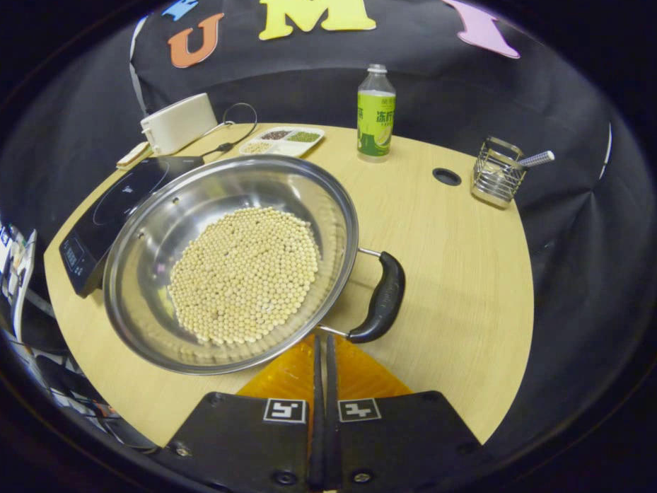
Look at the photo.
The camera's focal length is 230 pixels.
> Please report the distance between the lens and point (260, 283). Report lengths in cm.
21.3 centimeters
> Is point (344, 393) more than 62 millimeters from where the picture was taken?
yes
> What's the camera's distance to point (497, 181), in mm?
273 millimeters
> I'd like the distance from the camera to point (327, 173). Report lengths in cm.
21.0 centimeters
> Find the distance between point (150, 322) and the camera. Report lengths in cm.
16.1 centimeters
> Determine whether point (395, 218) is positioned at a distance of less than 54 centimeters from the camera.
yes
